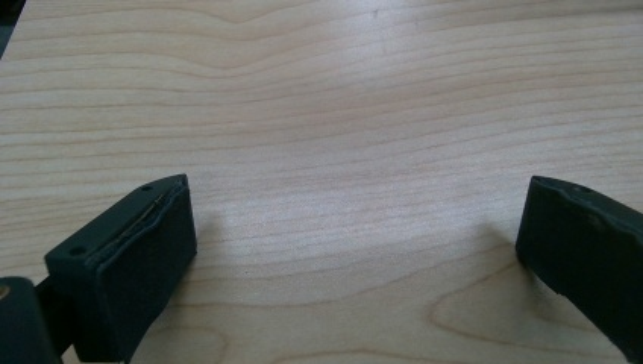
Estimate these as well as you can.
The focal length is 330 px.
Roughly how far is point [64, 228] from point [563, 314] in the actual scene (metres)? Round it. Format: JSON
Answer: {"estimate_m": 0.15}
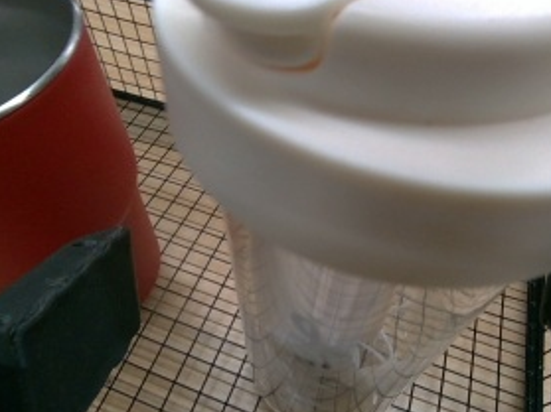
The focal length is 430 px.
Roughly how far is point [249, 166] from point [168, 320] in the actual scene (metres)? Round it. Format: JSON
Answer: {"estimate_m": 0.19}
